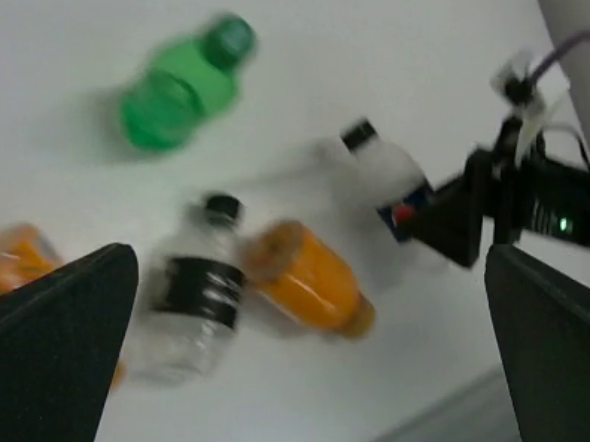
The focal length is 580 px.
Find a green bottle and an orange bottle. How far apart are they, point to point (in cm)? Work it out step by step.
Green bottle: pixel (186, 87), depth ~ 36.8 cm
Orange bottle: pixel (292, 267), depth ~ 43.1 cm
Difference in the image plane ~ 13.7 cm
Depth difference = 43.1 - 36.8 = 6.3 cm
Distance = sqrt(difference in the image plane**2 + depth difference**2) = sqrt(13.7**2 + 6.3**2) = 15.1 cm
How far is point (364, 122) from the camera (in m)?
0.513
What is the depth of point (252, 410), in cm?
45.2
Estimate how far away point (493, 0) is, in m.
0.773
